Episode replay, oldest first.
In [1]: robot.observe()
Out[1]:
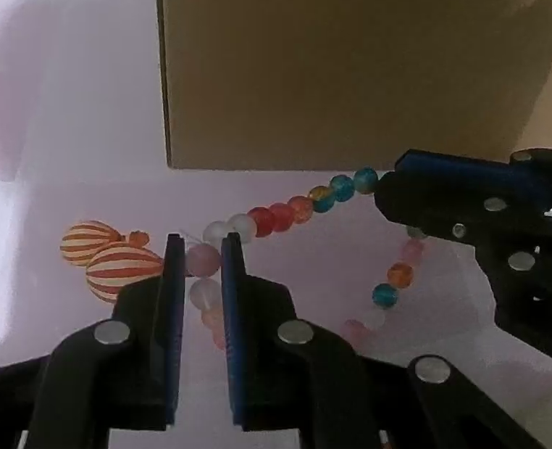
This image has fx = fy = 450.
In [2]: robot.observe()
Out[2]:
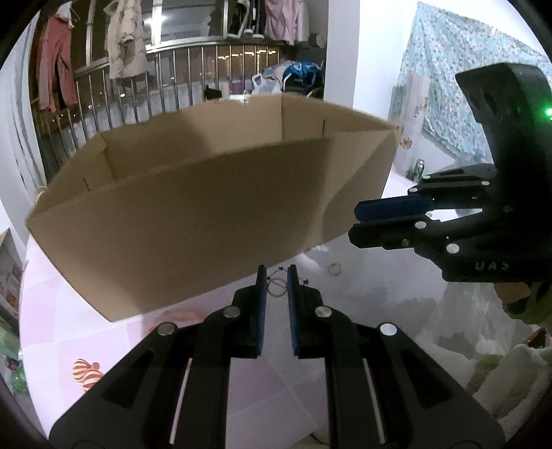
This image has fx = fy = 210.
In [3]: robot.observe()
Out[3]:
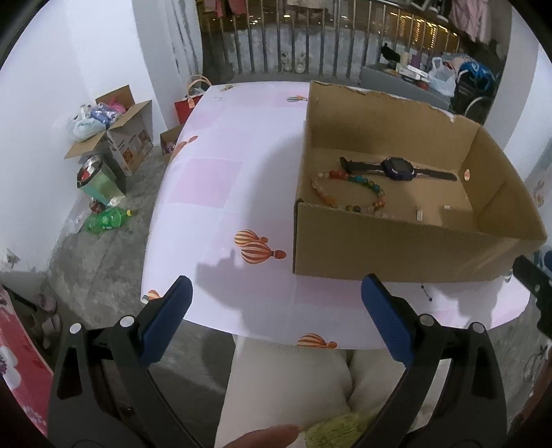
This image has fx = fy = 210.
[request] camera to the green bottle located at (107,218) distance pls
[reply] 773 mm.
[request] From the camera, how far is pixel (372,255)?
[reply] 150 mm from the camera.
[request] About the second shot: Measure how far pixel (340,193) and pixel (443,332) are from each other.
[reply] Roughly 157 mm in a straight line.
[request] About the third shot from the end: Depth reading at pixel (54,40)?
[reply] Its depth is about 253 mm.
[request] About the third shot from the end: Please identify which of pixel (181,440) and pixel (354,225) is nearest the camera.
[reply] Pixel (181,440), it seems.
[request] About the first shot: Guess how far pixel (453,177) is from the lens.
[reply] Looks like 138 mm.
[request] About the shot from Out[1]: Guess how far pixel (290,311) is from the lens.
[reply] Around 92 mm.
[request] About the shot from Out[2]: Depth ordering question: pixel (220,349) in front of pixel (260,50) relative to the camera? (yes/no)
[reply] Yes
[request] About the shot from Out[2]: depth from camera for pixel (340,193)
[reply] It's about 165 mm away.
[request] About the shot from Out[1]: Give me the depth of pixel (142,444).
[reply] Somewhere near 136 mm.
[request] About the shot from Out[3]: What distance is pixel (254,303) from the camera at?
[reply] Close to 199 mm.
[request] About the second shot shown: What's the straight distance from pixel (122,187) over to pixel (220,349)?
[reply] Estimated: 80 mm.
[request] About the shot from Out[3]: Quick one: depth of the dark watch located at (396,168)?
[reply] Close to 276 mm.
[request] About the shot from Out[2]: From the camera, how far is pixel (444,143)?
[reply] Looks like 1117 mm.
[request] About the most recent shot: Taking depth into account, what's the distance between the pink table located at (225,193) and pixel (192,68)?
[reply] I'd say 1255 mm.
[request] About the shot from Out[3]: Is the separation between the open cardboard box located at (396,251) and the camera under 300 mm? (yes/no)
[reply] Yes
